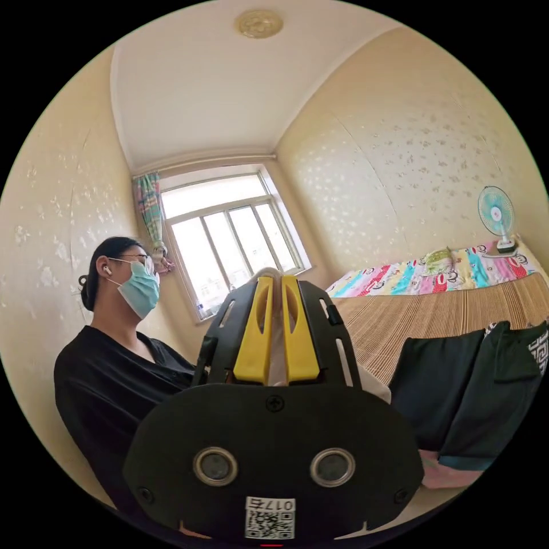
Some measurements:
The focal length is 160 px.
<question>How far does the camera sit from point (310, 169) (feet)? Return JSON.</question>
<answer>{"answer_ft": 7.4}</answer>
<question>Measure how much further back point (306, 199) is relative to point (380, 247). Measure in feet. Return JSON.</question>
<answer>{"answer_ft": 2.6}</answer>
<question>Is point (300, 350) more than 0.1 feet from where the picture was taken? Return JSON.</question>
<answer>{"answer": true}</answer>
